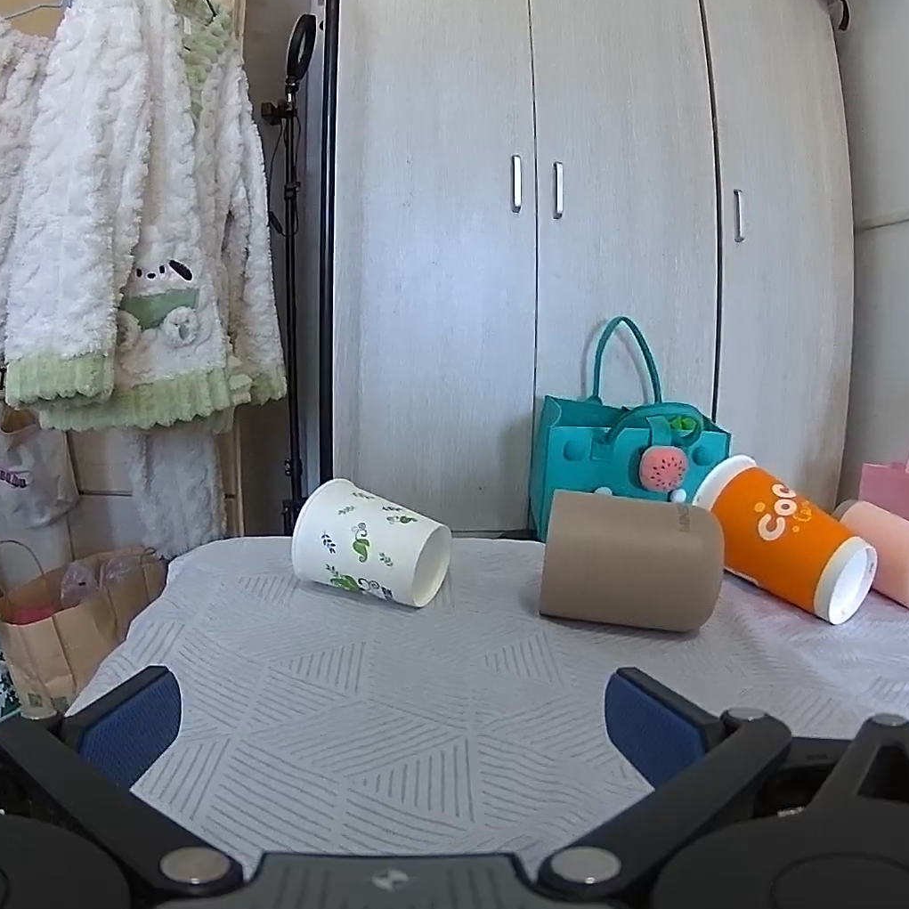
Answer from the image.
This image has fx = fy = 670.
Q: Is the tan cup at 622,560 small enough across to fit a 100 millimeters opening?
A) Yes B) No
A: A
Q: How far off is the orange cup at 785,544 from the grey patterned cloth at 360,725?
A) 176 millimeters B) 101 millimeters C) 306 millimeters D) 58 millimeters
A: C
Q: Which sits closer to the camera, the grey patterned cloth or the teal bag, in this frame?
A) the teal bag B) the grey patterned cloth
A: B
